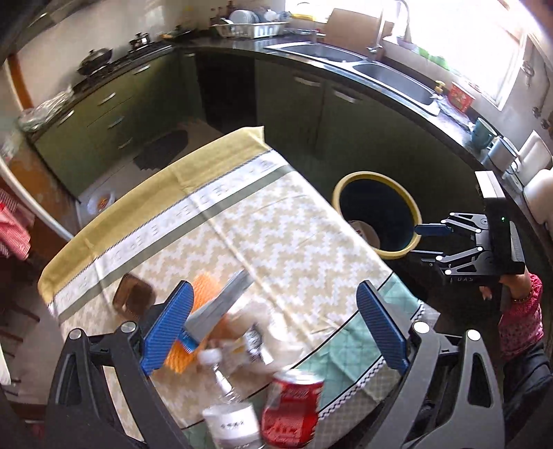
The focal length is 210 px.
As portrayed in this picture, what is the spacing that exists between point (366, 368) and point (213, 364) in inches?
8.51

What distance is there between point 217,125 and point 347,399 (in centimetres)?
168.0

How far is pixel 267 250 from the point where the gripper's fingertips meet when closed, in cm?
20.4

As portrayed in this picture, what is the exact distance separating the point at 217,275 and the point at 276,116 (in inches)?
35.64

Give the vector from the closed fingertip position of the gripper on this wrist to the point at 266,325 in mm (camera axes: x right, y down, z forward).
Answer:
(-9, 82, 100)

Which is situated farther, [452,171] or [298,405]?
[452,171]

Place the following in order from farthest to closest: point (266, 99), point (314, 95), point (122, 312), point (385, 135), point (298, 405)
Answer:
1. point (266, 99)
2. point (314, 95)
3. point (385, 135)
4. point (122, 312)
5. point (298, 405)

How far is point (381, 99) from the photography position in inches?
21.04

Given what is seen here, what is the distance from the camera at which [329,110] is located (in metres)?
0.724

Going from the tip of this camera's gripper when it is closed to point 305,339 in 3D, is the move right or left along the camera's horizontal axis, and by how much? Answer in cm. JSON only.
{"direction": "right", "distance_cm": 4.3}

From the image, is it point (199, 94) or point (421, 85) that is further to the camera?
point (199, 94)

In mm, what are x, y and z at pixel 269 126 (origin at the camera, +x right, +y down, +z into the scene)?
(-30, -535, 1060)

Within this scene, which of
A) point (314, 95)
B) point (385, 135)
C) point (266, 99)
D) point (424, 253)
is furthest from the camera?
point (266, 99)

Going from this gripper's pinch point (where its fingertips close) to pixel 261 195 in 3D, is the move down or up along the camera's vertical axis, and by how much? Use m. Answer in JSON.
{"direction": "up", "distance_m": 0.091}

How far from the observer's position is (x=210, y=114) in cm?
140.2

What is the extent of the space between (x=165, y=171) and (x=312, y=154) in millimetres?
753

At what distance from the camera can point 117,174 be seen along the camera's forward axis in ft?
4.558

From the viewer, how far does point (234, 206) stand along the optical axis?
1.230 ft

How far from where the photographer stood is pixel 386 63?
2.411 ft

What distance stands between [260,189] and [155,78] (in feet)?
5.045

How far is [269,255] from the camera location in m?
0.331

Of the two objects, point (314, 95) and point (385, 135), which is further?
point (314, 95)

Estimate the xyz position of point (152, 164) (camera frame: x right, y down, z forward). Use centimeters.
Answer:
(-96.2, -48.4, 143.3)

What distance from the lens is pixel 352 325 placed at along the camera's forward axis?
0.276 metres

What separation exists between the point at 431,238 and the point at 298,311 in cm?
78.3

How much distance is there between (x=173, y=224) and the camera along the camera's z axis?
1.159 ft

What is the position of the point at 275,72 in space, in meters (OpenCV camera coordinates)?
(0.003, -0.676, 0.760)
